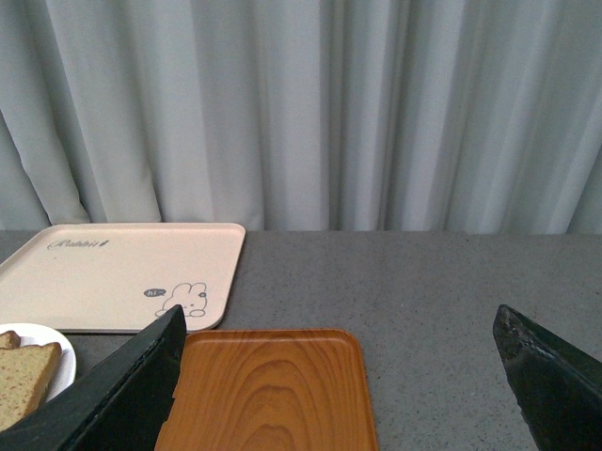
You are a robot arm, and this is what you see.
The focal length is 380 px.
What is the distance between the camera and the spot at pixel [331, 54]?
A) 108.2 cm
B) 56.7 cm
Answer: B
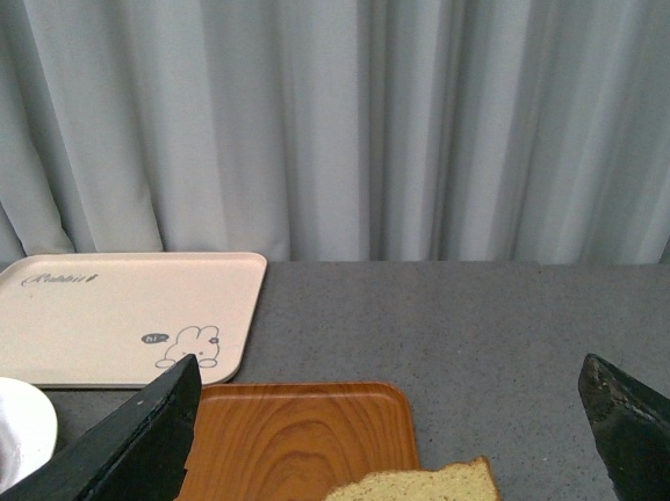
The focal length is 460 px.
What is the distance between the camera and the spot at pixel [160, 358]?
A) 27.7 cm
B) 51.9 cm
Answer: B
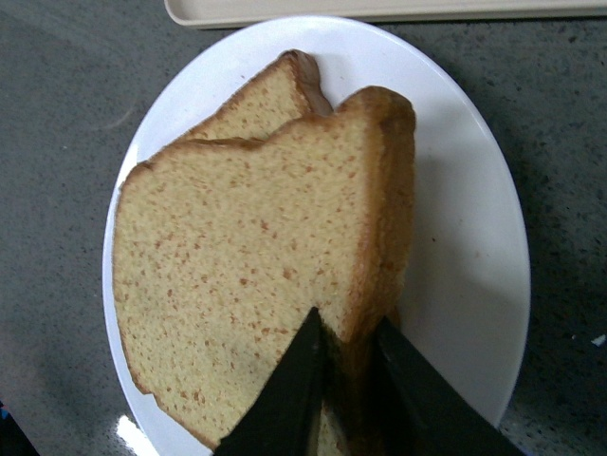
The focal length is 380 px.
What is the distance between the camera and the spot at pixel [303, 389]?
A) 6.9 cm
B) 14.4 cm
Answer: A
